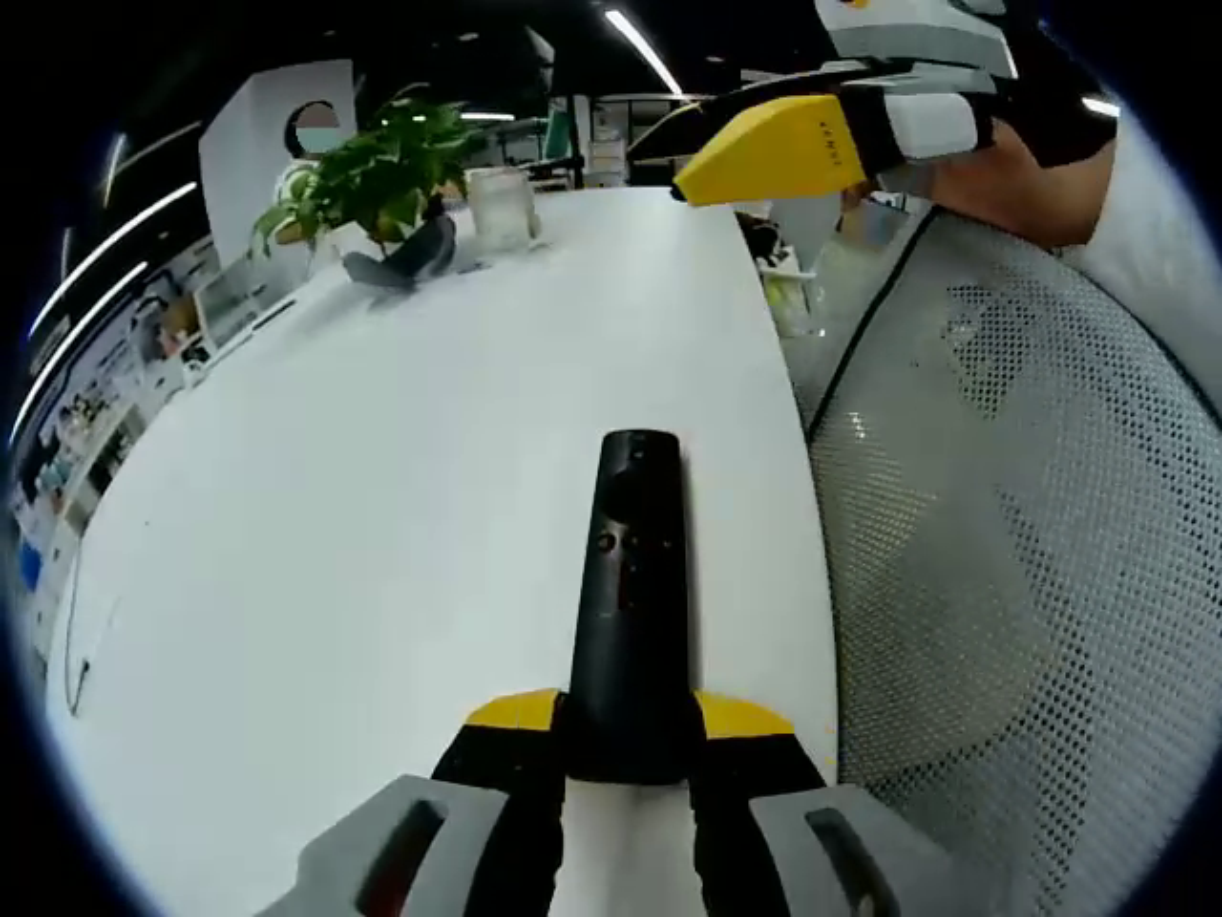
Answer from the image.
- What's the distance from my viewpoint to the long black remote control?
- Roughly 4 in.
